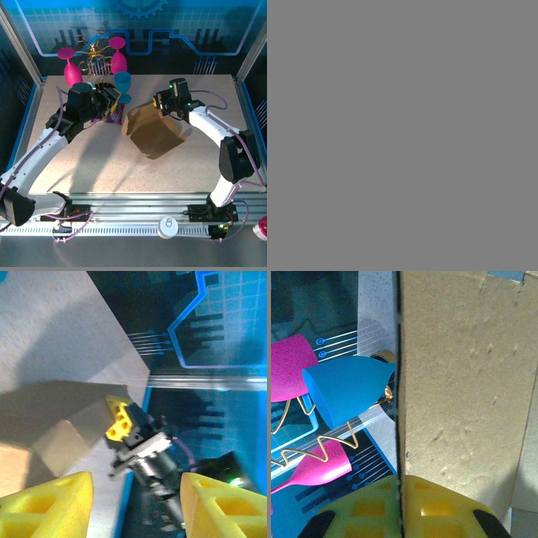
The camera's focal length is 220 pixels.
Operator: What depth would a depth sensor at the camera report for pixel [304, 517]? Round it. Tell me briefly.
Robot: It's roughly 65 cm from the lens.
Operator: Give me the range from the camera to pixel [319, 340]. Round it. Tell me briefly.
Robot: 44 cm from the camera.
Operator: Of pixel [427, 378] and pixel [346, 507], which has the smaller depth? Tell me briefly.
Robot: Pixel [346, 507] sits closer.
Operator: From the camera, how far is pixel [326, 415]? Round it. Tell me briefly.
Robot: Roughly 28 cm.
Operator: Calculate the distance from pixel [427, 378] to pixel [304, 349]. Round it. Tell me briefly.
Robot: They're about 26 cm apart.
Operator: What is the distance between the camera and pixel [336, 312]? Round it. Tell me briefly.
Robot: Roughly 42 cm from the viewpoint.
